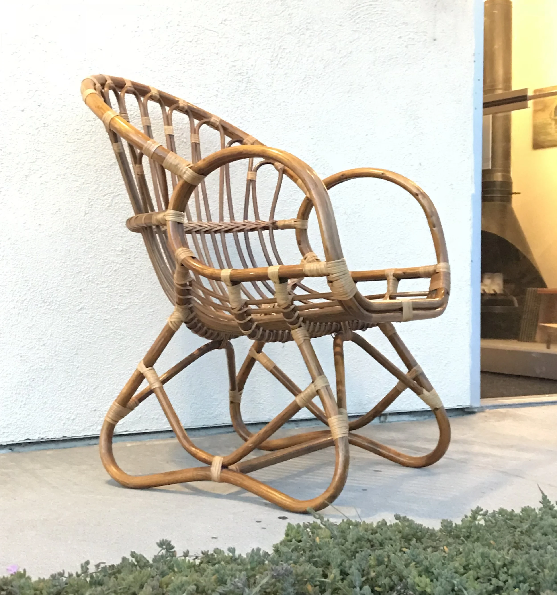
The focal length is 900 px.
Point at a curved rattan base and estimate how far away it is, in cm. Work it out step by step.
Pixel: (264, 438)
Opposite edges: (102, 430), (443, 409)
Apparent size = sqrt((443 - 102)^2 + (430 - 409)^2) = 342 px
Actual size: about 60.0 cm
Depth = focal length * actual size / apparent size = 900 * 60.0 / 342 = 157.9 cm
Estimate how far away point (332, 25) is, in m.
2.056
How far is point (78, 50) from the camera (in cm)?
184.3
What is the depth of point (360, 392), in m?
2.094
